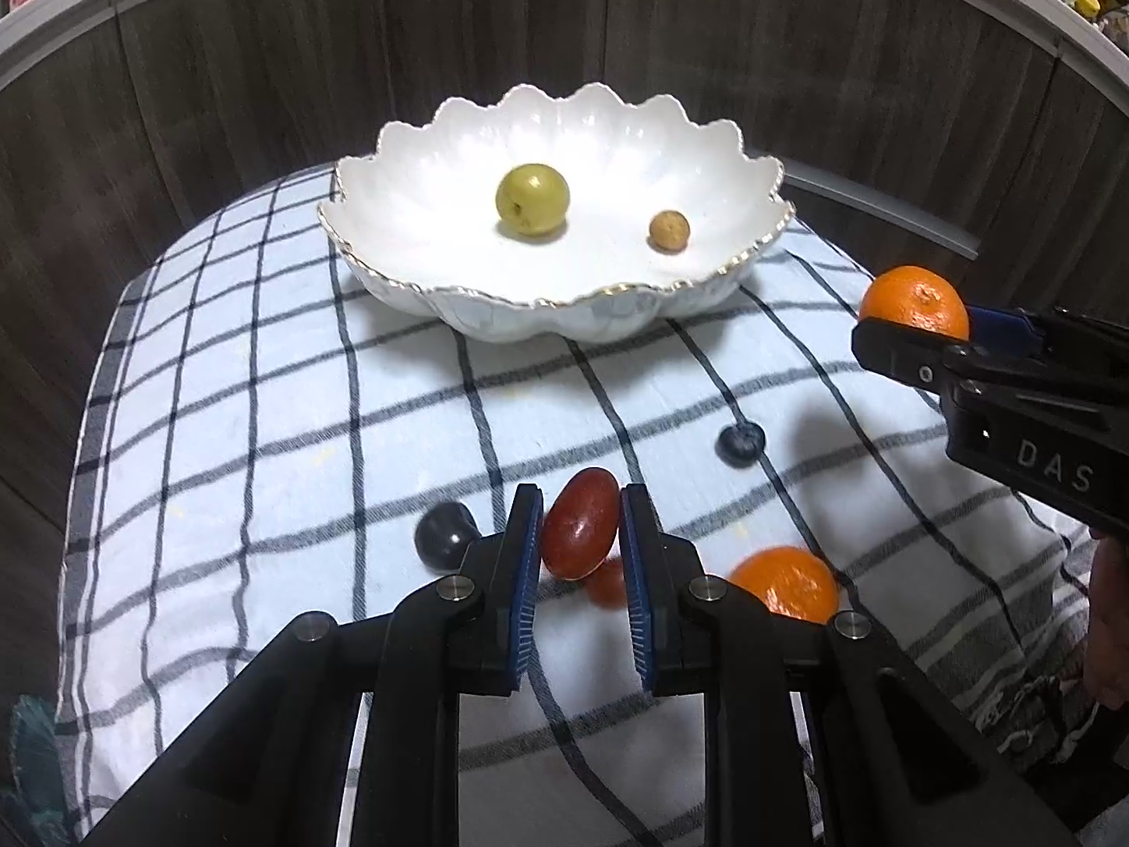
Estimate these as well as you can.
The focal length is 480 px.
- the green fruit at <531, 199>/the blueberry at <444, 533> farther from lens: green fruit
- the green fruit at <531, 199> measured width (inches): 1.8
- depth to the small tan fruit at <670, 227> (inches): 11.2
